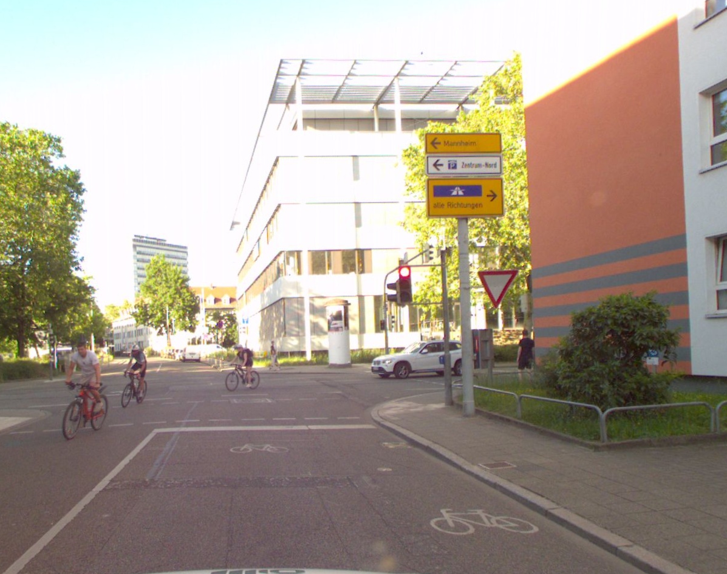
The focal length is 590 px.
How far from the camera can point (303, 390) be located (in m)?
19.0

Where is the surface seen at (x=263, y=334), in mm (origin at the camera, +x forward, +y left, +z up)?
(61049, 10724, -4937)

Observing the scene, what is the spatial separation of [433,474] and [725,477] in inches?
110

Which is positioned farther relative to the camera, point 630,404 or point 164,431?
point 164,431

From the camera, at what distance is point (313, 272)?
172ft

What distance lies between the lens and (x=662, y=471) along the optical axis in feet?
22.4

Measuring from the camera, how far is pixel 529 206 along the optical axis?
732 inches

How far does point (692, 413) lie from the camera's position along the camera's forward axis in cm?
931

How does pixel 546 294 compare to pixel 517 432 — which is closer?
pixel 517 432

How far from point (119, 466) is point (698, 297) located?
1150 cm

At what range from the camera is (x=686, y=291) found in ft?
44.1

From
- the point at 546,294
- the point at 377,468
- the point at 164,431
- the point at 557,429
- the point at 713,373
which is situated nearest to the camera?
the point at 377,468

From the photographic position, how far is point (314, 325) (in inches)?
1867

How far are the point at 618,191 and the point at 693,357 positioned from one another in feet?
13.8

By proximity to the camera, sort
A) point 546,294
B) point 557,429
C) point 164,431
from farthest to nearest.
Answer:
point 546,294 → point 164,431 → point 557,429

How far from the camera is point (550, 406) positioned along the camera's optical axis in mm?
10511

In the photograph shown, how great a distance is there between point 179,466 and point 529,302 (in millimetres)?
14962

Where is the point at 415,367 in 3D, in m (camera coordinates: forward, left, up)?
(24.85, -1.97, -3.31)

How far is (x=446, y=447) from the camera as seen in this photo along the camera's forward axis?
8807mm

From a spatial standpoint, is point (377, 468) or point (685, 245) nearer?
point (377, 468)

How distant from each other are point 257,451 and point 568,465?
406cm

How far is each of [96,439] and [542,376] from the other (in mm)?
8680

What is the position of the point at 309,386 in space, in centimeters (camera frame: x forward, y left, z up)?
(2124, 205, -355)
